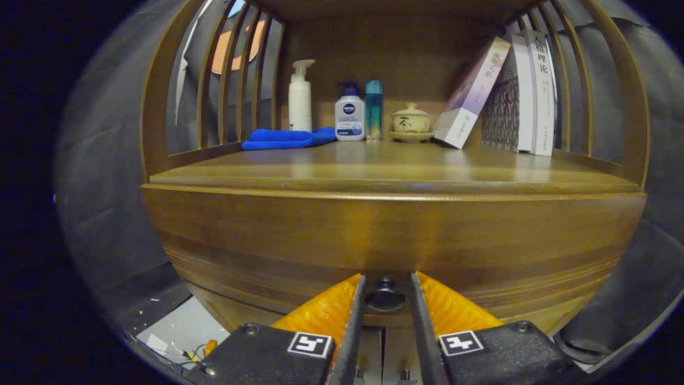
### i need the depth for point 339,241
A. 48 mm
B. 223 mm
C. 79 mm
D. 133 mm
D.

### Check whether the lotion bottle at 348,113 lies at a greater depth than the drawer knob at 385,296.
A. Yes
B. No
A.

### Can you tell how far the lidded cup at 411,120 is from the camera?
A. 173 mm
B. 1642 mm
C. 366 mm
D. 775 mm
C.

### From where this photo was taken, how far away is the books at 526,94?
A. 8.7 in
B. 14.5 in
A.

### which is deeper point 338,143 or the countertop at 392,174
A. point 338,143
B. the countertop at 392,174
A.

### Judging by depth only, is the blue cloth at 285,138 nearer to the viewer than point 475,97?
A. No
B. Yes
A.

